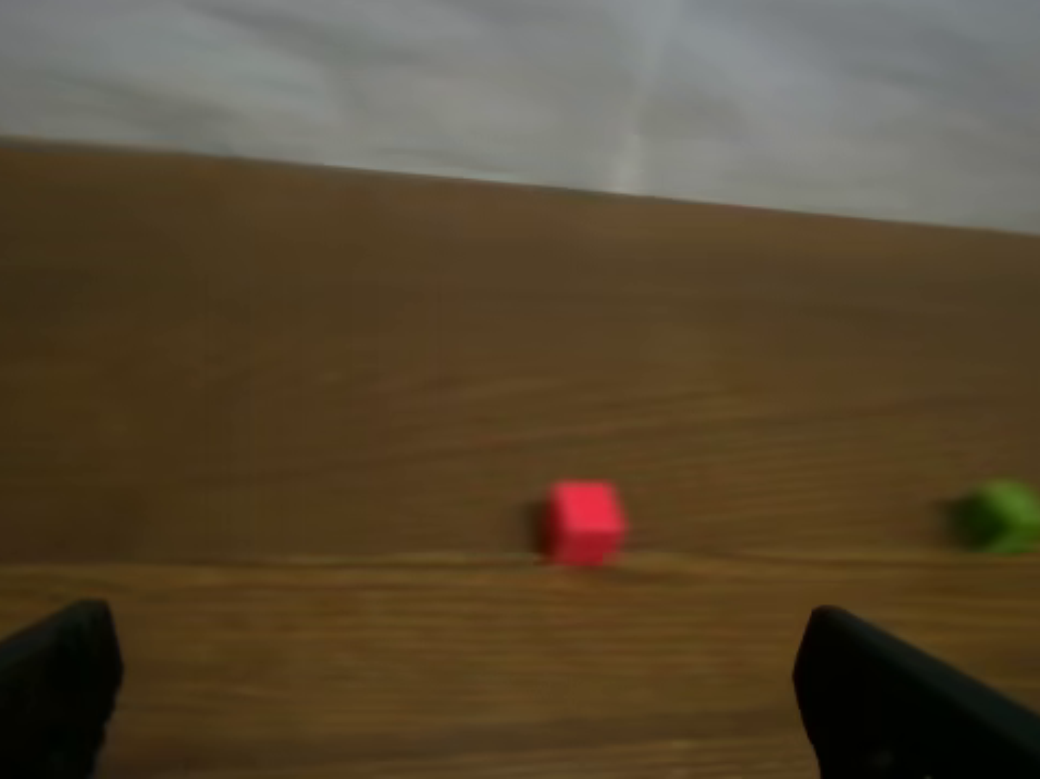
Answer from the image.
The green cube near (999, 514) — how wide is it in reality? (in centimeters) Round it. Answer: Approx. 4 centimeters.
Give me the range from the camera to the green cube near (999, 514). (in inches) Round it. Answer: Approx. 14 inches.
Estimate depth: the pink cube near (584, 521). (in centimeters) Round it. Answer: Approx. 31 centimeters.
